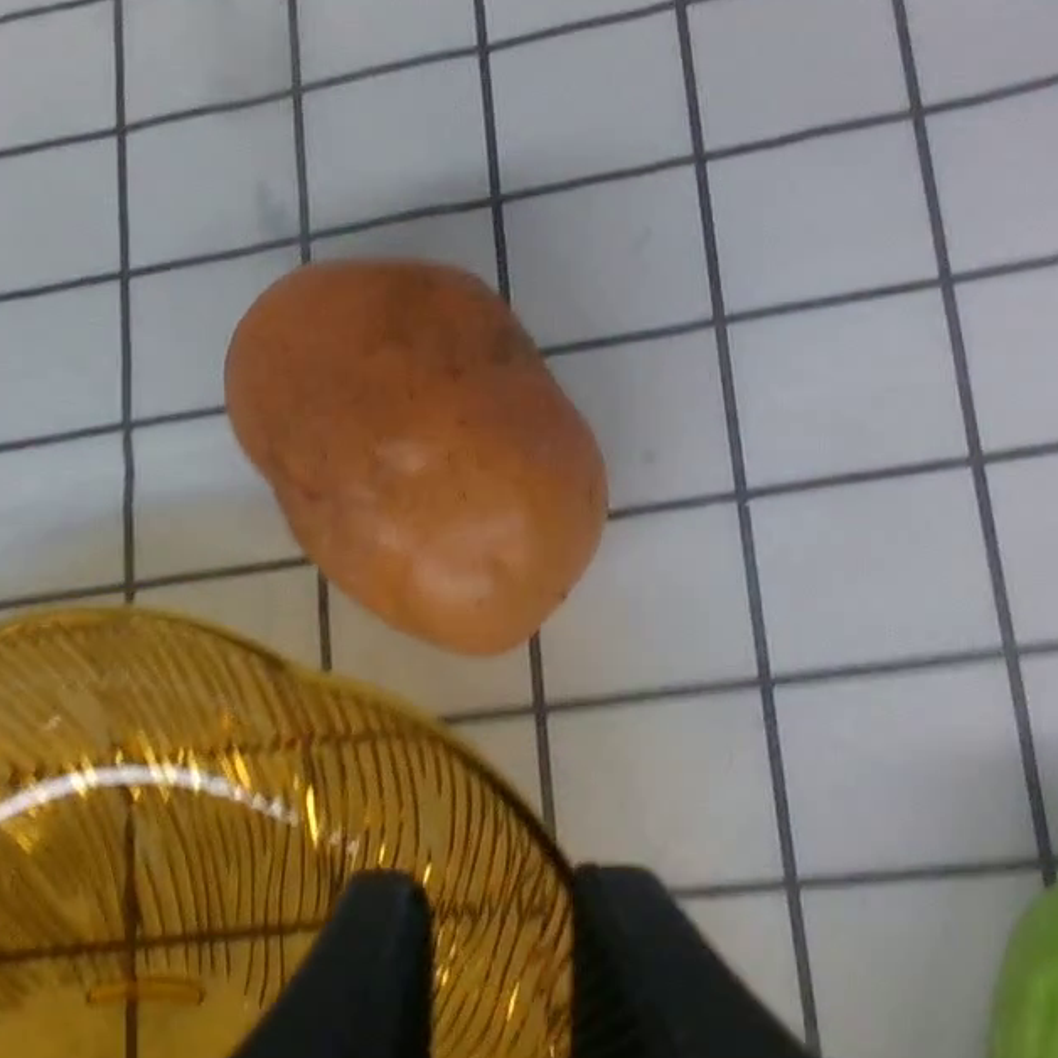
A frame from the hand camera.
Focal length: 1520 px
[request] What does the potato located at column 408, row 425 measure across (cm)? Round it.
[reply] 6 cm
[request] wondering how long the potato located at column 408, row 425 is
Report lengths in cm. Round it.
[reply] 9 cm
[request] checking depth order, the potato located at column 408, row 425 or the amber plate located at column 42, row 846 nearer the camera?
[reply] The potato
